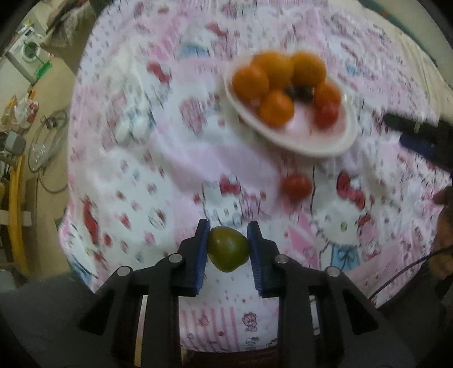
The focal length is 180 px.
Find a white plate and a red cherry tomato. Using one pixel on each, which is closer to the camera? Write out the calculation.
White plate: at (299, 136), depth: about 20.0 cm
Red cherry tomato: at (297, 187), depth: about 17.2 cm
Depths: 17.2 < 20.0
Closer: red cherry tomato
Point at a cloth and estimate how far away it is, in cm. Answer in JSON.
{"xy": [162, 155], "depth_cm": 16.6}
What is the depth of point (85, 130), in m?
0.19
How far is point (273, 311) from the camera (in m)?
0.14
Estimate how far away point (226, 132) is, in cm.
18.7
